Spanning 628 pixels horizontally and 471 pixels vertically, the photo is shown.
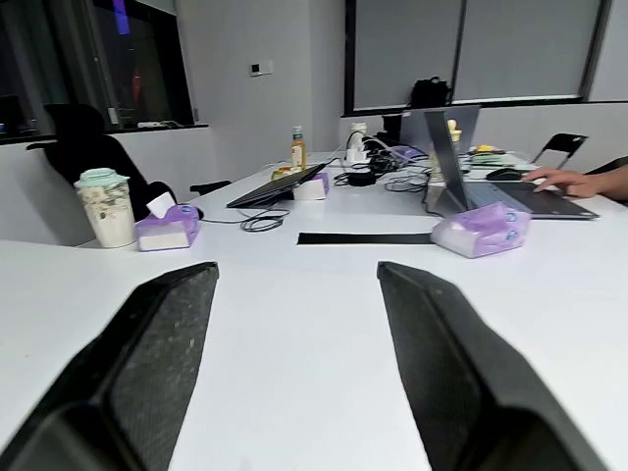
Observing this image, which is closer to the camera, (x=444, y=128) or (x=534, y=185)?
(x=444, y=128)

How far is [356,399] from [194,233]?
1.669 feet

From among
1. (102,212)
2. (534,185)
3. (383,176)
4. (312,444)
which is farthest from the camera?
(383,176)

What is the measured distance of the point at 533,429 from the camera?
48 mm

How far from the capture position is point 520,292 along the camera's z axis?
40.1 cm

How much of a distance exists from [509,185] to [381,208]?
15.80 inches

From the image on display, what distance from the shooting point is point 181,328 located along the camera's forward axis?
2.90 inches

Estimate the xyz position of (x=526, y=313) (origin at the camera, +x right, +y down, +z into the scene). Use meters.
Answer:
(0.267, 0.073, 0.361)

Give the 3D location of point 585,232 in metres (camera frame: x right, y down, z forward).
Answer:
(0.531, -0.040, 0.564)

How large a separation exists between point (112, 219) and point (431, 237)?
0.629 meters

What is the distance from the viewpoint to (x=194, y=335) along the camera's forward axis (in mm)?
81

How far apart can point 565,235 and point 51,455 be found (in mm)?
735

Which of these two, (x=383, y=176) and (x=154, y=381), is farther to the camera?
(x=383, y=176)

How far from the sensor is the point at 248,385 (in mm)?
287

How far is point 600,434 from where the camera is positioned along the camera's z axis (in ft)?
0.735

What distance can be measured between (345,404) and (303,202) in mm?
679

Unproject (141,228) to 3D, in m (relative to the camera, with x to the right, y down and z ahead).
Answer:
(-0.320, -0.049, 0.583)

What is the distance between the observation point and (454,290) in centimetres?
7.1

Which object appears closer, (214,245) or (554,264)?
(554,264)

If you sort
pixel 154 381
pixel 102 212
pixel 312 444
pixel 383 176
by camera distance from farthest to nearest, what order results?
pixel 383 176, pixel 102 212, pixel 312 444, pixel 154 381

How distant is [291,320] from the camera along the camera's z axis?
0.373 meters

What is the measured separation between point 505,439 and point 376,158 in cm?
124.0

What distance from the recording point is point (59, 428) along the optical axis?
0.048 meters
